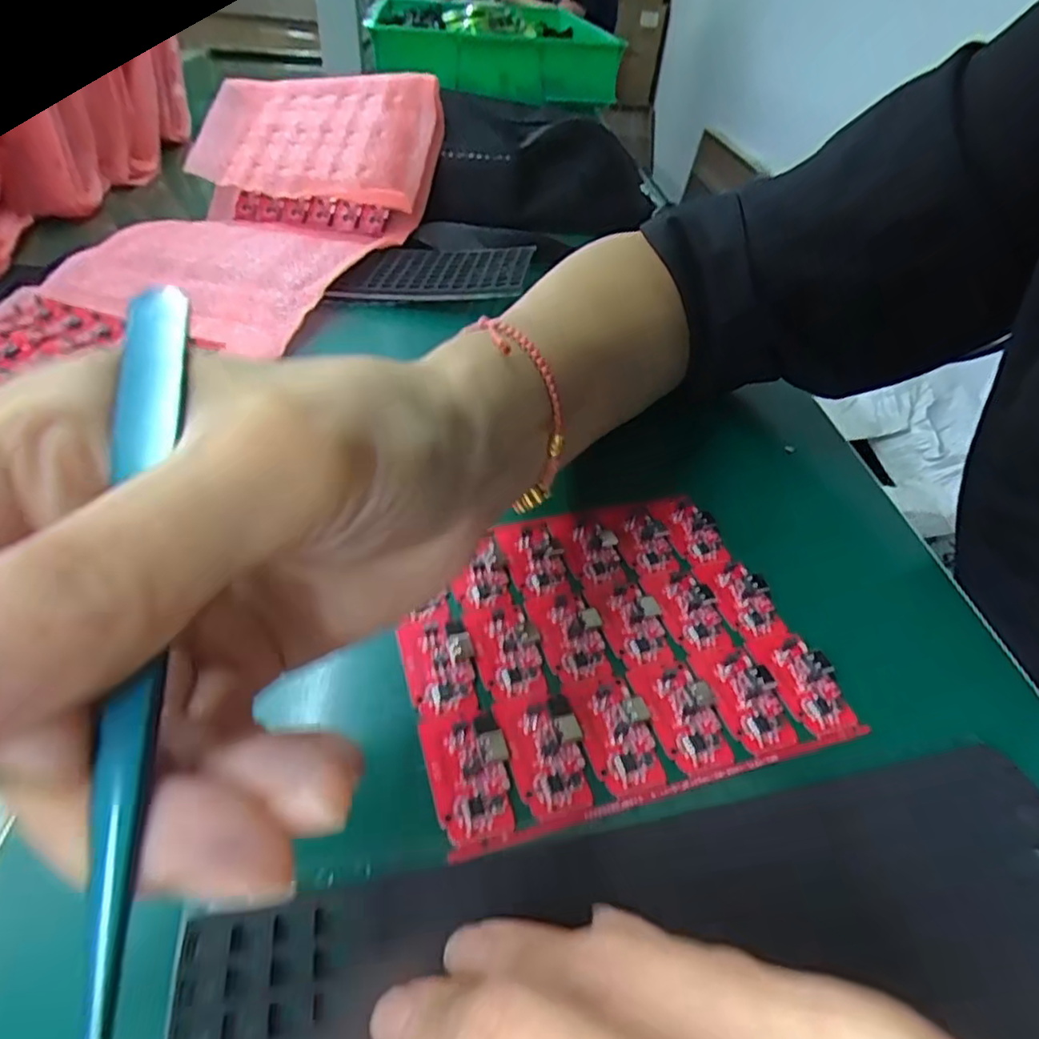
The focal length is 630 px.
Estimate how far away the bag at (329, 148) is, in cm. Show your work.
Edges: (194, 143), (437, 163)
Real span ≈ 18.4 cm
Apparent span = √((437 − 194)² + (163 − 143)²) = 244 px
Depth = focal length × real span / apparent span = 630 × 18.4 / 244 = 47.5 cm
